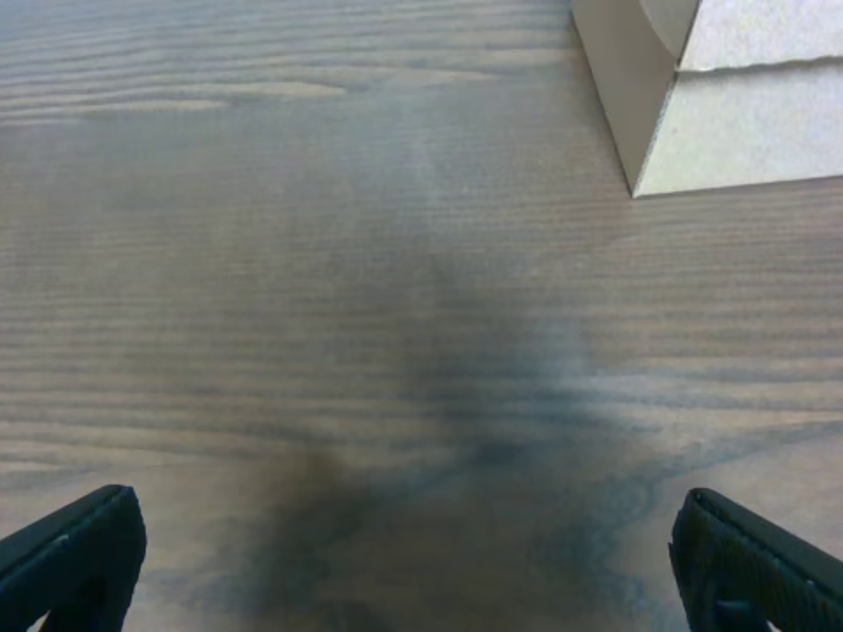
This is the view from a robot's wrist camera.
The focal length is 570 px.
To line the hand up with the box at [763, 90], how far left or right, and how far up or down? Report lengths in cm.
12.0 cm right / 5.7 cm up.
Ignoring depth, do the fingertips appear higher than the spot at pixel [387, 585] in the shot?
Yes.
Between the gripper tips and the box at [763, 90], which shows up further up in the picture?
The box at [763, 90].
